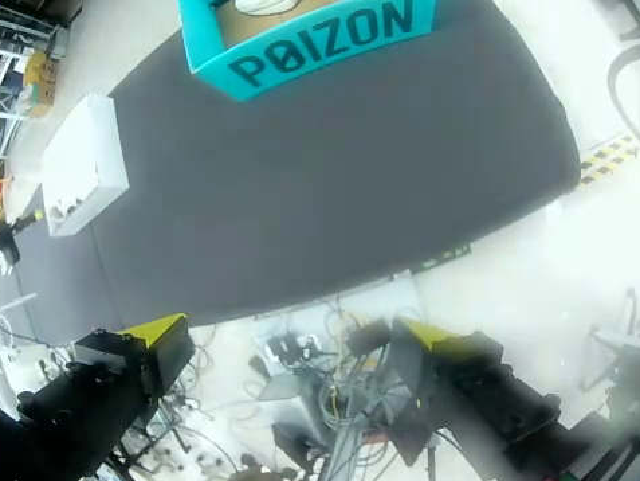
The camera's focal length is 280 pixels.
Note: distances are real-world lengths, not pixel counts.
Q: distance from the spot at (x=452, y=160) to the spot at (x=136, y=86)?
A: Approx. 0.77 m.
Q: Checking: how far is the spot at (x=136, y=86) from my camera right now?
A: Approx. 0.55 m.
Q: Kindly provide the distance between the spot at (x=283, y=371) and the spot at (x=421, y=50).
A: Approx. 1.37 m.
